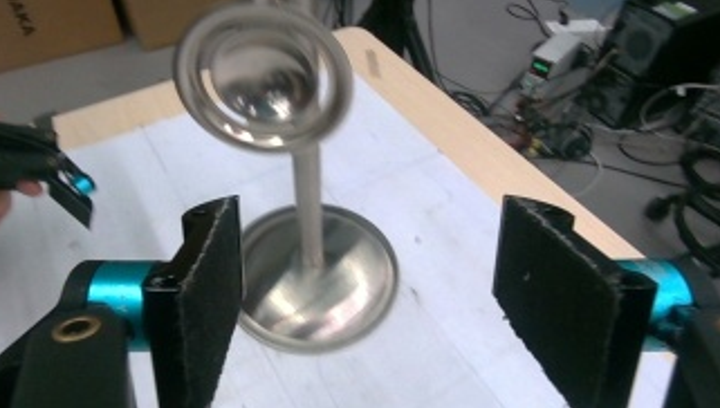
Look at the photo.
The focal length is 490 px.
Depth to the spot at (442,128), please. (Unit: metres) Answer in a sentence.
The spot at (442,128) lies at roughly 0.575 metres from the camera.
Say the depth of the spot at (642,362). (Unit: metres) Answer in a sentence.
From the viewpoint of this photo, the spot at (642,362) is 0.375 metres away.
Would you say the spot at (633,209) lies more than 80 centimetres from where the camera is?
yes
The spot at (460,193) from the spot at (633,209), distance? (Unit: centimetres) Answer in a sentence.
The distance separating the spot at (460,193) and the spot at (633,209) is roughly 113.1 centimetres.
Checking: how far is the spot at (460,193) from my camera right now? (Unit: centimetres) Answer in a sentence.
The camera is separated from the spot at (460,193) by 48.0 centimetres.
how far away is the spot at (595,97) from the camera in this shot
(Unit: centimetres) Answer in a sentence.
Along the camera's viewing axis, the spot at (595,97) is 163.3 centimetres out.
